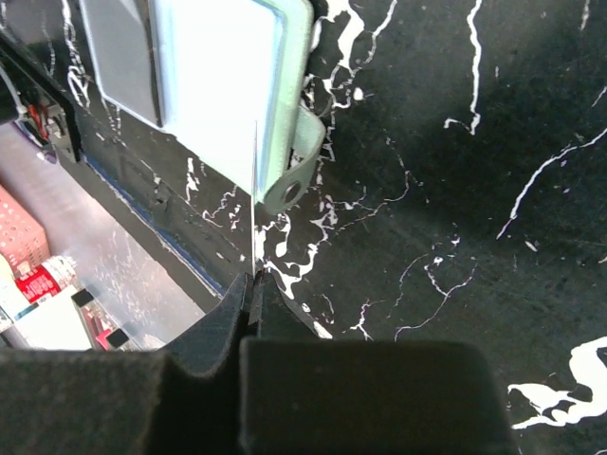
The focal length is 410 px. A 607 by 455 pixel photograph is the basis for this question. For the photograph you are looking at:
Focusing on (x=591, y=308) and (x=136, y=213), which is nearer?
(x=591, y=308)

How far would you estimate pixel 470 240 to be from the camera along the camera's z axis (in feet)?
0.51

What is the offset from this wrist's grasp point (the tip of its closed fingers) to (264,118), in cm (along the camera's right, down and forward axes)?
(0.1, -6.7, 3.2)

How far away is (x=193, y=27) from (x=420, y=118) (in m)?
0.11

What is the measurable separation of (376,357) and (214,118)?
0.19m

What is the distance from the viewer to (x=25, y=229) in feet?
2.26

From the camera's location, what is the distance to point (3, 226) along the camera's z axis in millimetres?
671

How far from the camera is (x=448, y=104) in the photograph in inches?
5.34

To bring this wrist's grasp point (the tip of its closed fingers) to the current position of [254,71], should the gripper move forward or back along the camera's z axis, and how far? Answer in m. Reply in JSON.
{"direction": "forward", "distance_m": 0.021}

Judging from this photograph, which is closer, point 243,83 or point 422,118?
point 422,118

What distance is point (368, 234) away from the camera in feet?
0.62

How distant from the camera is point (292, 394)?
31 mm

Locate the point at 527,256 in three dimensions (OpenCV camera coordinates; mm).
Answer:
(77, 10, 146)

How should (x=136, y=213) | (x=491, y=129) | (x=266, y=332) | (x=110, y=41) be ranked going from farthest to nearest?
1. (x=136, y=213)
2. (x=110, y=41)
3. (x=491, y=129)
4. (x=266, y=332)

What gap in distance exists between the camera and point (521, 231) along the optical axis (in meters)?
0.14

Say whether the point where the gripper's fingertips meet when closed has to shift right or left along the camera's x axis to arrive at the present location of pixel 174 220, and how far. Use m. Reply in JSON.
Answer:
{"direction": "left", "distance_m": 0.085}

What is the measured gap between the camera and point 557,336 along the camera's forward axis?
0.506ft

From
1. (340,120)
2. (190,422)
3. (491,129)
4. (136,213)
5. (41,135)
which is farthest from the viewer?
(41,135)

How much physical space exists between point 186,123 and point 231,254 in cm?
10.3

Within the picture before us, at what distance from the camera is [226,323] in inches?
3.58

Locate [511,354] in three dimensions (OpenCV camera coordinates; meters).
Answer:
(0.084, 0.052, 0.172)

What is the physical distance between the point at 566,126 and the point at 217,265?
245mm

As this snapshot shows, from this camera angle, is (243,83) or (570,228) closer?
(570,228)

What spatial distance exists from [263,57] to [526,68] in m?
0.09

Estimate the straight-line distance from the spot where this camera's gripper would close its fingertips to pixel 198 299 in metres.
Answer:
0.24

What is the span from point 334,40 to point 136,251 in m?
0.34

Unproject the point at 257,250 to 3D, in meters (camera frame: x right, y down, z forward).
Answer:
(-0.030, 0.015, 0.258)
